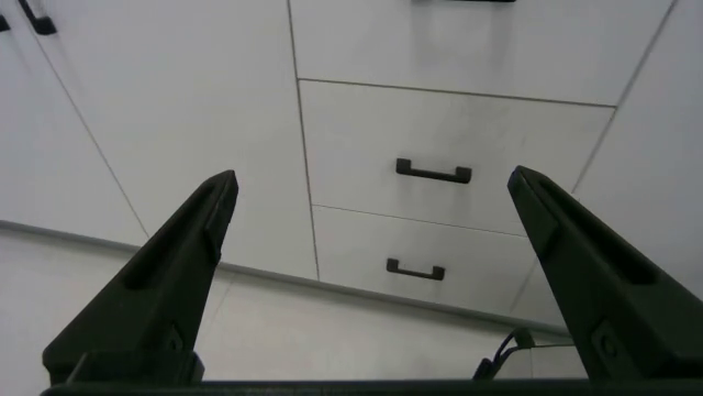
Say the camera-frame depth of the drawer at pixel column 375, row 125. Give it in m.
0.46 metres
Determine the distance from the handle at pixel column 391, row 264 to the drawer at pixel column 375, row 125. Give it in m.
0.26 metres
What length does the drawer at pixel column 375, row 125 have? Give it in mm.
350 millimetres
